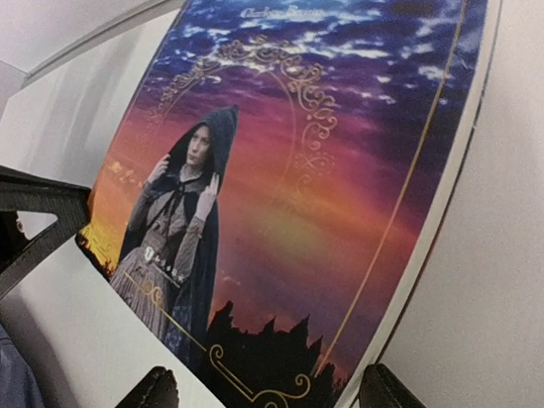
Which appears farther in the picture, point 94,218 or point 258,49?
point 94,218

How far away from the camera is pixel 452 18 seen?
7.8 cm

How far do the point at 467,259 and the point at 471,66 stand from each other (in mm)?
55

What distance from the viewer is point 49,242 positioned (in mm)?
140

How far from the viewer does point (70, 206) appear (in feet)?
0.47

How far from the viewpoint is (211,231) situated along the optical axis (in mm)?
105

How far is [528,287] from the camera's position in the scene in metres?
0.08

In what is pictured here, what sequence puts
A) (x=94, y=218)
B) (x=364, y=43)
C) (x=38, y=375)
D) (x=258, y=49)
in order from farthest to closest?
(x=38, y=375), (x=94, y=218), (x=258, y=49), (x=364, y=43)

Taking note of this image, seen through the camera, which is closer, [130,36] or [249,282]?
[249,282]

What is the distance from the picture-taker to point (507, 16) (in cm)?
9.7

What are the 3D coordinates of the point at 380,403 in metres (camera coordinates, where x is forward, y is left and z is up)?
(0.071, -0.027, -0.049)

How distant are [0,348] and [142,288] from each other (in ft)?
0.56

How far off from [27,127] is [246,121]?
0.35 meters

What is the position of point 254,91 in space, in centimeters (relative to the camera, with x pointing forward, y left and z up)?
(11.0, 0.6, 3.7)

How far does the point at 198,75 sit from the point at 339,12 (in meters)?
0.06

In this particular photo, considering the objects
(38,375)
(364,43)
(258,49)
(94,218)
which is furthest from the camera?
(38,375)

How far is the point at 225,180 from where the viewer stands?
10.7 centimetres

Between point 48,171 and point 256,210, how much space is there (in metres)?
0.24

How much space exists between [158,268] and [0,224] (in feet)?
0.36

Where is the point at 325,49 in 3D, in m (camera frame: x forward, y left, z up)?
(0.098, -0.017, 0.048)

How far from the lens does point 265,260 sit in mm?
93

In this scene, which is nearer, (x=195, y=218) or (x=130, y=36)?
(x=195, y=218)

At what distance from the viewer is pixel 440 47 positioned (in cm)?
7.8
